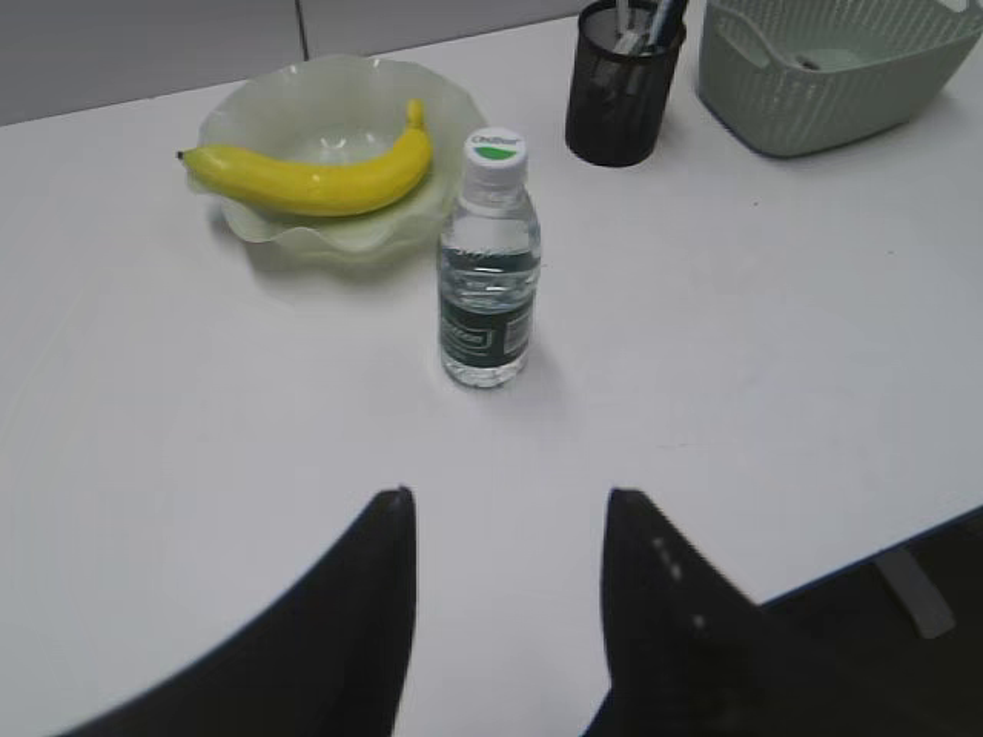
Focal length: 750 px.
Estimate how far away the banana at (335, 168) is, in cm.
55.0
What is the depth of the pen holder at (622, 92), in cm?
58.0
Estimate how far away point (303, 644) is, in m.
0.076
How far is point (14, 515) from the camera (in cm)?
41.9
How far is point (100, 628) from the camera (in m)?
0.383
